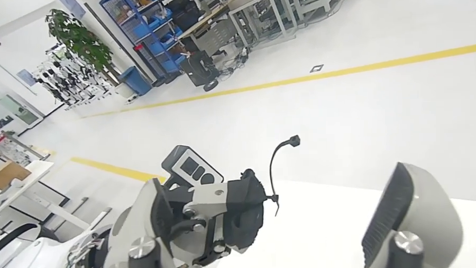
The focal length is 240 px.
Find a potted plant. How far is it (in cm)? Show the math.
Position in the image: (65, 27)
Edges: (77, 56), (94, 34)
Span in pixels = √((94 - 77)² + (56 - 34)²) = 28 px
Real span ≈ 52.8 cm
Depth = focal length · real span / span in pixels = 240 · 52.8 / 28 = 452.6 cm
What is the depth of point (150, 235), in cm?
8.5
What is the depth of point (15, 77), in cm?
529.7
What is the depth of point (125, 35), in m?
4.456
